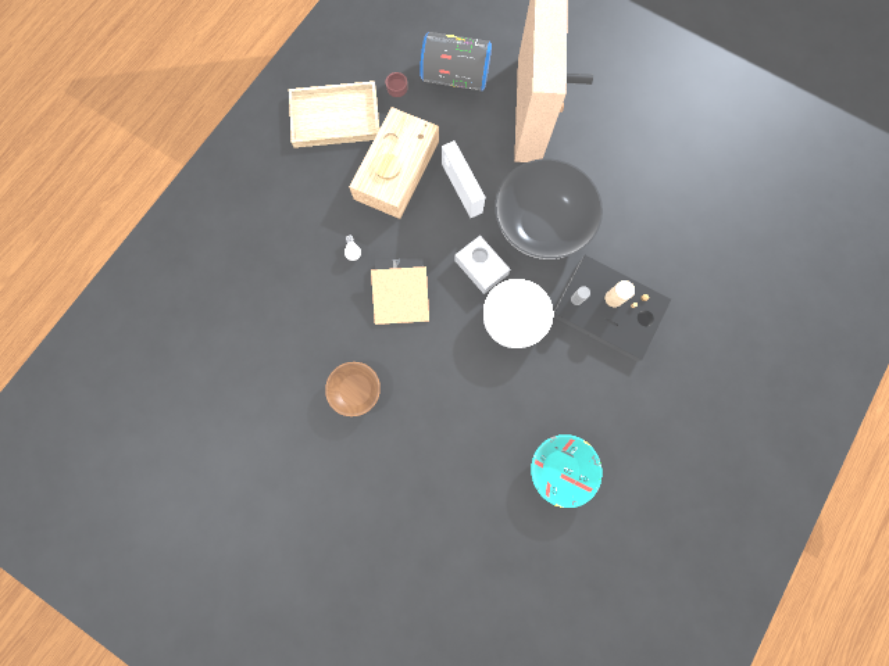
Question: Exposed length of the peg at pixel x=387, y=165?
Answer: approx. 0.8 cm

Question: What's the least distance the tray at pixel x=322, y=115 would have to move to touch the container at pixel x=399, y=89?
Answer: approx. 1.8 cm

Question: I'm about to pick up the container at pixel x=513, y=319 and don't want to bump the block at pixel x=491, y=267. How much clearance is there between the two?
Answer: approx. 1.0 cm

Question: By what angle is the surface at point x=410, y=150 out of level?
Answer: approx. 0°

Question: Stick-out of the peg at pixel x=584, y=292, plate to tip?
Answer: approx. 4.0 cm

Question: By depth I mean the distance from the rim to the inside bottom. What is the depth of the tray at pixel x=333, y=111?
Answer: approx. 1.1 cm

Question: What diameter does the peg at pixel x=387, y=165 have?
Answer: approx. 4.2 cm

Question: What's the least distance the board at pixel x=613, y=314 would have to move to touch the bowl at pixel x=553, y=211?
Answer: approx. 2.1 cm

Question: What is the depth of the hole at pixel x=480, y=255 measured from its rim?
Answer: approx. 1.5 cm

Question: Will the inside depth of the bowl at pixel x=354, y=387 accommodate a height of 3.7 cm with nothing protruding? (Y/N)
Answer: N

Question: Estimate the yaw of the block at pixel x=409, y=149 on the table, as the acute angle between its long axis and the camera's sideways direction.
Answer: approx. 66°

